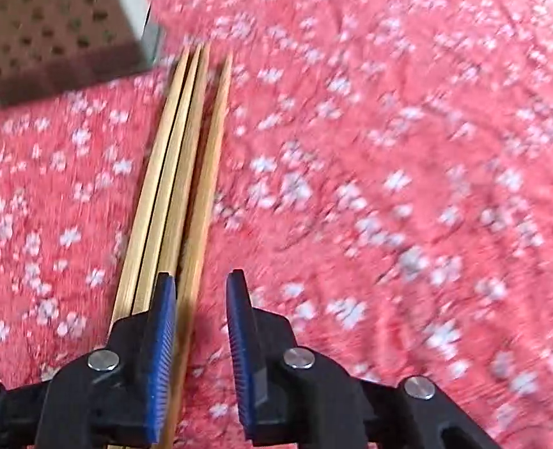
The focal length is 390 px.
camera distance: pixel column 124, row 90 less than pixel column 279, row 149? (yes/no)
Answer:
no
Find the distance between pixel column 319, row 127 and the camera. No need to be exact.
Answer:
183 millimeters
Find the distance between pixel column 274, row 382 and pixel column 155, row 110. No need to be exact.
Answer:
172 millimeters
Guess how far pixel column 274, row 382 is from the lens. No need to be exact.
Answer:
72 millimeters
Find the distance between pixel column 155, row 110 and the camera. No need to be exact.
Answer:
202 millimeters
